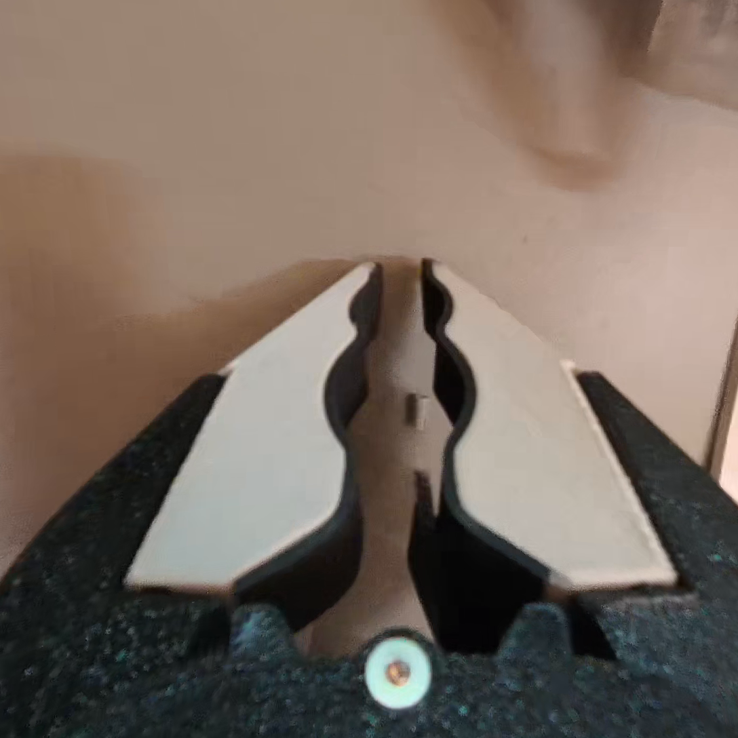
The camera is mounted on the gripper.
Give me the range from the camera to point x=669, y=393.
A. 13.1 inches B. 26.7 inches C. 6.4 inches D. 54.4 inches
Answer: C
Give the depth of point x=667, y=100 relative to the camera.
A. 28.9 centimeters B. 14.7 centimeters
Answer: B
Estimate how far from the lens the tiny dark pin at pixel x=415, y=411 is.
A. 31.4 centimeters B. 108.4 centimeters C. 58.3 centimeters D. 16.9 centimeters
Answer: D
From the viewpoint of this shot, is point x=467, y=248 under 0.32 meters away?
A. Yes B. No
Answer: A
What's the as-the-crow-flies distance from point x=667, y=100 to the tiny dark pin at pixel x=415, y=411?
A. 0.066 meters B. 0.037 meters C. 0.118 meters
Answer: C
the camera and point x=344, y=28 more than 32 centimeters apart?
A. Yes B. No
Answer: B
